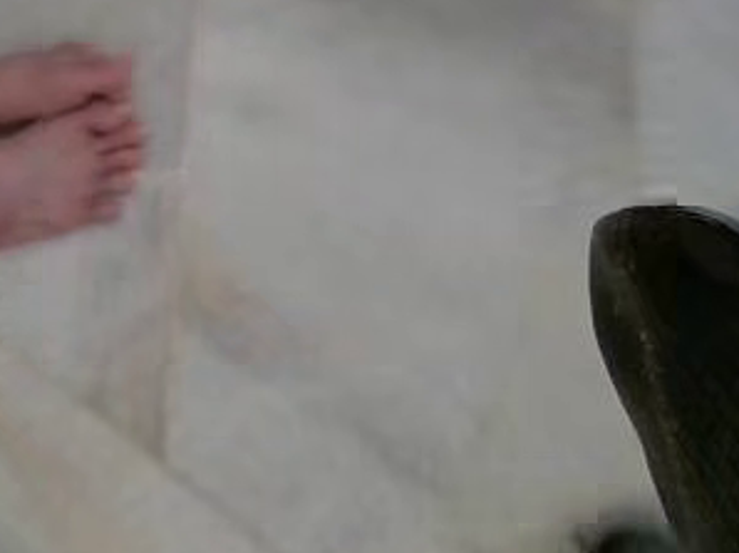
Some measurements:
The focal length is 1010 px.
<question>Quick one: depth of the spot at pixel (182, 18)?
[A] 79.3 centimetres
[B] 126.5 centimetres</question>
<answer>[A] 79.3 centimetres</answer>
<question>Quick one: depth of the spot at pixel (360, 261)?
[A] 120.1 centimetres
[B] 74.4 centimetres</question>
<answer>[B] 74.4 centimetres</answer>
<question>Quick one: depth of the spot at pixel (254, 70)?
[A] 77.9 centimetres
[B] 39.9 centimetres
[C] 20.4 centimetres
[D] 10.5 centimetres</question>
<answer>[A] 77.9 centimetres</answer>
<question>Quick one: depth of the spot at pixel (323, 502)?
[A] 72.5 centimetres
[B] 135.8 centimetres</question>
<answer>[A] 72.5 centimetres</answer>
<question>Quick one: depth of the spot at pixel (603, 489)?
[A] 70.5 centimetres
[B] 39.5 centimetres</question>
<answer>[A] 70.5 centimetres</answer>
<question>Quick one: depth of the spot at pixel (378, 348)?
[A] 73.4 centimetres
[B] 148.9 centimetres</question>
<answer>[A] 73.4 centimetres</answer>
